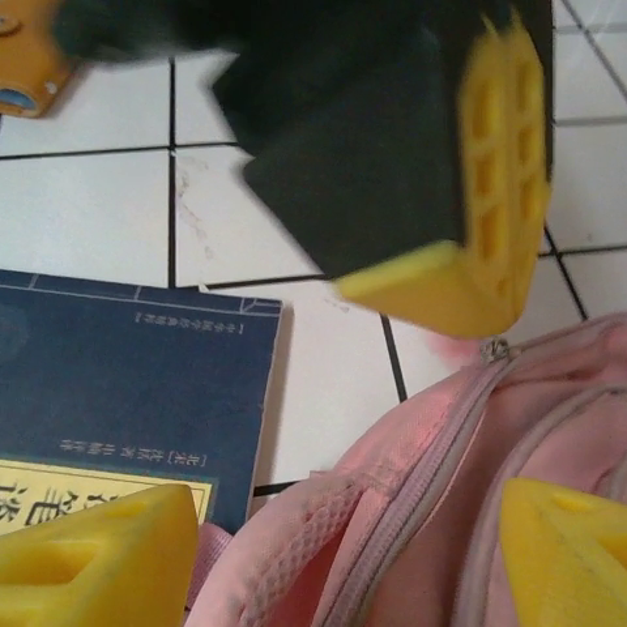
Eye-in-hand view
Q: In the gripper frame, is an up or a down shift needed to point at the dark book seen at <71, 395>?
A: down
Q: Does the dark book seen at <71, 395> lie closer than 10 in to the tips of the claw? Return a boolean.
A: true
